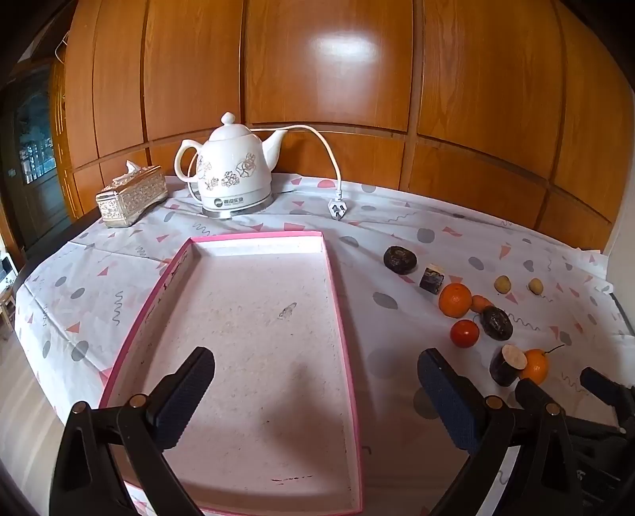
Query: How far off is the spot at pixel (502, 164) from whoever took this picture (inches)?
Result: 15.1 in
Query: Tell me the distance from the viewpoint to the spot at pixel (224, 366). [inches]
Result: 7.3 in
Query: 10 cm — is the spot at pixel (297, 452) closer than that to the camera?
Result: no
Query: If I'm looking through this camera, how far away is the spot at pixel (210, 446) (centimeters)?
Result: 13.0 cm
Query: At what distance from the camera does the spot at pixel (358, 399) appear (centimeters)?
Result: 16.9 cm
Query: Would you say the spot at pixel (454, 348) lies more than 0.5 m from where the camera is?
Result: no
